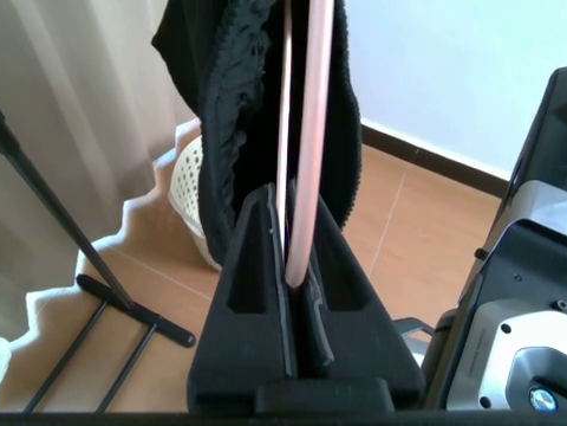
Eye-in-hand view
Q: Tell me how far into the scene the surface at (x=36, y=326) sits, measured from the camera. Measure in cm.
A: Its depth is about 103.8 cm.
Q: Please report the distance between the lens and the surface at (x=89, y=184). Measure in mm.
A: The depth is 927 mm.
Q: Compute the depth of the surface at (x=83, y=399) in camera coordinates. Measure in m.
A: 0.989 m.
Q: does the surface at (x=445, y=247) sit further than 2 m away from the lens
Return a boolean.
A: False
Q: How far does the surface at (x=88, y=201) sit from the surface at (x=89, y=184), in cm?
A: roughly 5.6 cm
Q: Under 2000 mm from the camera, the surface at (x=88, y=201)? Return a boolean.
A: True
